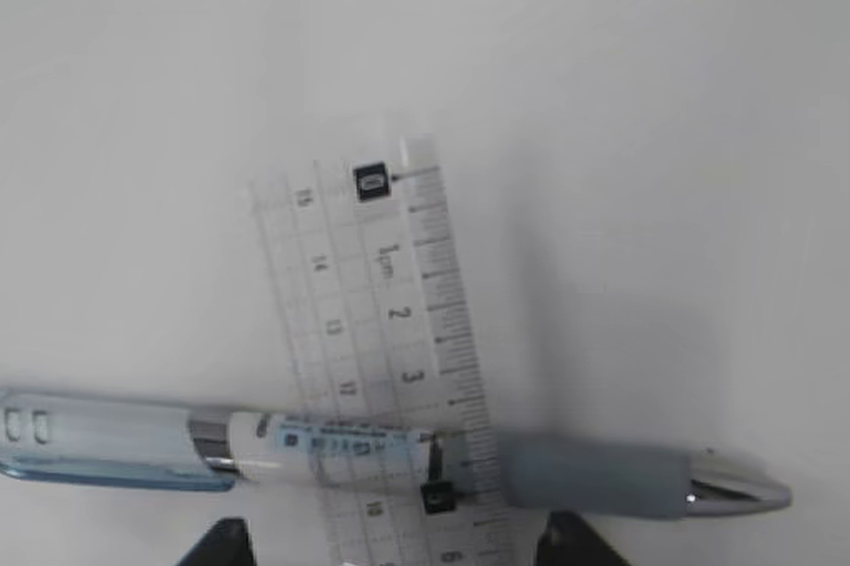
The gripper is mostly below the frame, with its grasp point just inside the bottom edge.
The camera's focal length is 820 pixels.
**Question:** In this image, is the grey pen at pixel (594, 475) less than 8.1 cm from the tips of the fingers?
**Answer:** yes

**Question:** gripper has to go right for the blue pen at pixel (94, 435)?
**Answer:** no

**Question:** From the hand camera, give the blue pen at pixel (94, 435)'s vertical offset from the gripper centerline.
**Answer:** up 0.7 cm

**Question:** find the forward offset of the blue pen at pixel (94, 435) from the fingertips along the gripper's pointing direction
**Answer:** approximately 2.2 cm

